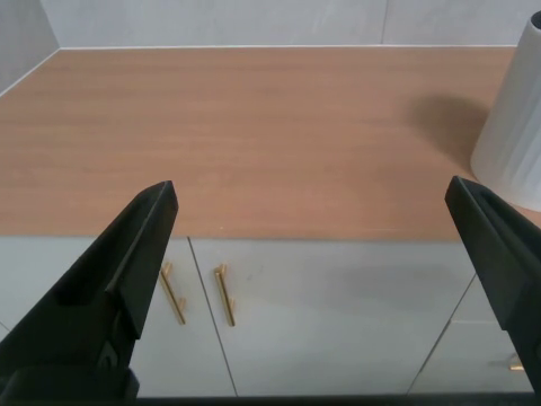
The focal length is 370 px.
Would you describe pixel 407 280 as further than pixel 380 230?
Yes

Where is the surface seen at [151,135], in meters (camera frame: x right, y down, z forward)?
(-0.196, -0.111, 0.615)

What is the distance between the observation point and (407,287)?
53.8 cm

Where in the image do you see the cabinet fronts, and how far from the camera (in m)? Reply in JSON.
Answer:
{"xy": [320, 305], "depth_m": 0.591}

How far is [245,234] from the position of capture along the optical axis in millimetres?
448

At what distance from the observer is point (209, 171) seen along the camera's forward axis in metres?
0.53

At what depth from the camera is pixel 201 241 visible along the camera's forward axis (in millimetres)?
479

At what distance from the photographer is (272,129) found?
61.3 cm

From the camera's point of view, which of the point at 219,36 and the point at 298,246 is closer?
the point at 298,246

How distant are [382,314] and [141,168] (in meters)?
0.45

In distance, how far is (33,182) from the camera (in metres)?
0.54

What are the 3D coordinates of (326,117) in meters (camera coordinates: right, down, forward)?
(0.096, -0.147, 0.631)

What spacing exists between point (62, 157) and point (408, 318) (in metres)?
0.62

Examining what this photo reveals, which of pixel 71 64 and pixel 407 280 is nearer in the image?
pixel 407 280

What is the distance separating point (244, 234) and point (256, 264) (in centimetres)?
7.9

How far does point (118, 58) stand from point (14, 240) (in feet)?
1.78

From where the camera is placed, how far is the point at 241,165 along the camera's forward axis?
0.54m

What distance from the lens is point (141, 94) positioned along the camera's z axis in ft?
2.40
